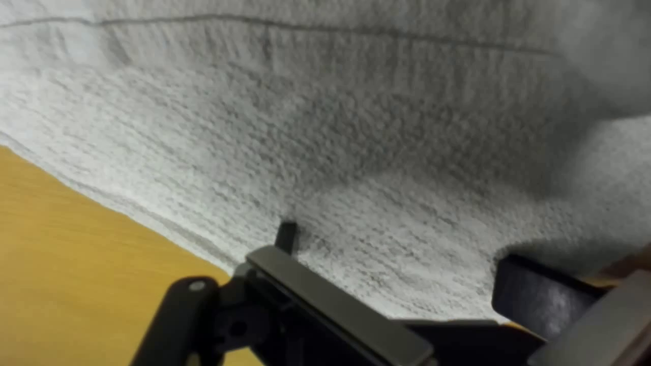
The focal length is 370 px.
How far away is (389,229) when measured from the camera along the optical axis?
0.465 feet

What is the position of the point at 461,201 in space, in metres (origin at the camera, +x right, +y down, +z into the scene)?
(0.045, 0.005, 0.124)

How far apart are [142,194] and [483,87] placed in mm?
145

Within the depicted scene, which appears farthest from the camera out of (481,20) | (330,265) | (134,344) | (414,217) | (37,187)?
(134,344)

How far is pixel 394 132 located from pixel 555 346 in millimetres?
67

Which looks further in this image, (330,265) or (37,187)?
(37,187)

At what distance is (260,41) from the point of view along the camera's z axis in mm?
103

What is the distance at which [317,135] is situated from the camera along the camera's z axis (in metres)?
0.122

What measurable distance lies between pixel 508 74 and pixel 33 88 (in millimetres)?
167

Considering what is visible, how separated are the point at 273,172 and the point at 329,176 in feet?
0.070

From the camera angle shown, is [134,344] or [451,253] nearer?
[451,253]

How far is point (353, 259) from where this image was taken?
15.7 centimetres

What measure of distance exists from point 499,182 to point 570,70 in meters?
0.037

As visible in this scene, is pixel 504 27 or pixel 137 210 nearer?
pixel 504 27

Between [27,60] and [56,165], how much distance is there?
55 millimetres

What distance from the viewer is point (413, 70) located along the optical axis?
0.321 ft

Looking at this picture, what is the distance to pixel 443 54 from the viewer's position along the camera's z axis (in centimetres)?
9.4

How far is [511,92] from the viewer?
0.315 feet

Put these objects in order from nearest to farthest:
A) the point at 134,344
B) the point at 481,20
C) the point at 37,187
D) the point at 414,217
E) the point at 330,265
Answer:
1. the point at 481,20
2. the point at 414,217
3. the point at 330,265
4. the point at 37,187
5. the point at 134,344

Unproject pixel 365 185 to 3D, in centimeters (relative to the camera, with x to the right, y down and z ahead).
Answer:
(1.4, 0.0, 13.1)

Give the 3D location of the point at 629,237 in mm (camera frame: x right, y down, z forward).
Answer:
(92, 16, 114)

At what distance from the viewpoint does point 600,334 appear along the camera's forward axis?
0.082 meters

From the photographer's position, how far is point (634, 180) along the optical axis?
0.102m
